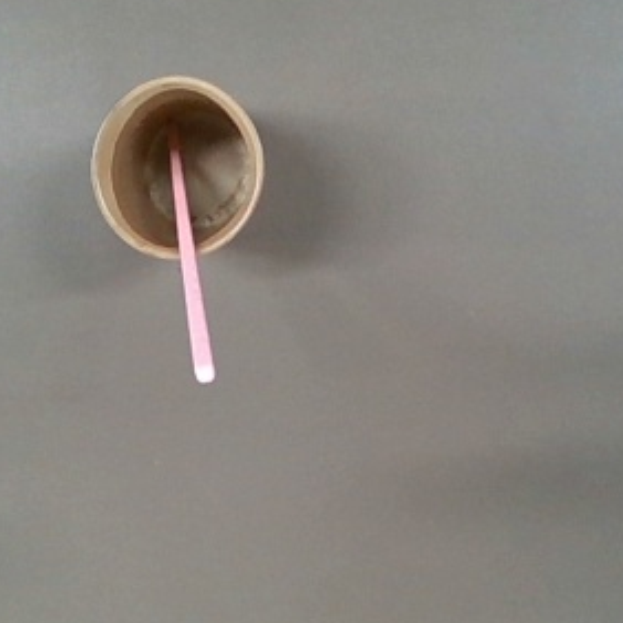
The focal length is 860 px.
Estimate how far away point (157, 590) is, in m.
0.575
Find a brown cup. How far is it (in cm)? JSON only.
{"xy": [224, 166], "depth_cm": 50.9}
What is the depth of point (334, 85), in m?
0.508
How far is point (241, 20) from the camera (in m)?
0.502
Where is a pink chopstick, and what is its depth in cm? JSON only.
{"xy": [195, 301], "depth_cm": 36.8}
